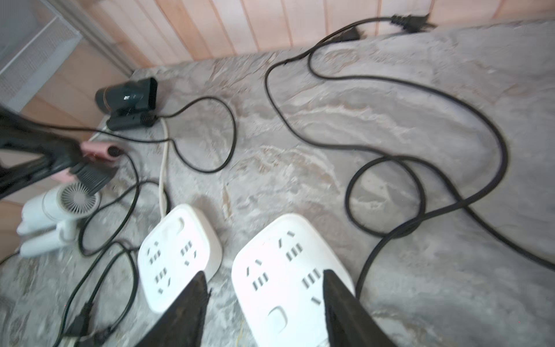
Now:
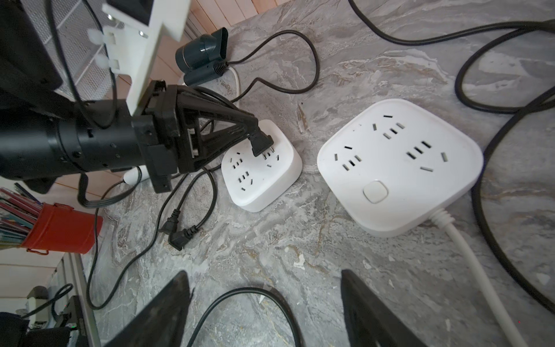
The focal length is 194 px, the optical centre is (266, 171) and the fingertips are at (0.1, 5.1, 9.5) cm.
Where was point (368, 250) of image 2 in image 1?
out of view
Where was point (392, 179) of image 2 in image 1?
[290, 307]
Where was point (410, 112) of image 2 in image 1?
[307, 234]
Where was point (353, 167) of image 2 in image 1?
[261, 287]
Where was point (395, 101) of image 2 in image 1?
[297, 219]
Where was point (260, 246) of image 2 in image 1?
out of view
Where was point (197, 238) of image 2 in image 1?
[112, 340]
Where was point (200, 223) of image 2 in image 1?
[116, 321]
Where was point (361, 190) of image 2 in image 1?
[266, 315]
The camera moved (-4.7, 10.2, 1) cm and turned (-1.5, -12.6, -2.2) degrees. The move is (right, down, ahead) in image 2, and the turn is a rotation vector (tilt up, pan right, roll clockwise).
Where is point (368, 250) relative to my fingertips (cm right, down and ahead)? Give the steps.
Match in image 1: out of view, so can't triangulate
Depth by eye ≈ 17.0 cm
Right of the camera ≈ 9.0 cm
Down from the camera ≈ 6.5 cm
Offset = (right, down, depth) - fingertips = (9.0, 6.5, 17.0) - (0.1, 5.1, 9.5) = (8.9, 1.4, 7.5) cm
Between the fingers? no
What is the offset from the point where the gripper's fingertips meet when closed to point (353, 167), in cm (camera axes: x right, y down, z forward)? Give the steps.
Match in image 1: (261, 287)
Lens distortion: small, but non-square pixels can throw off triangulation
Depth by eye ≈ 17.6 cm
Right of the camera = (x - centre x) × depth / focal length = (353 - 266) × 17.6 / 194 = 7.9 cm
Down from the camera = (y - centre y) × depth / focal length = (167 - 171) × 17.6 / 194 = -0.4 cm
Offset = (right, down, depth) - fingertips = (7.9, -0.4, 17.6) - (0.1, 5.1, 9.5) = (7.8, -5.5, 8.1) cm
Between the fingers? no
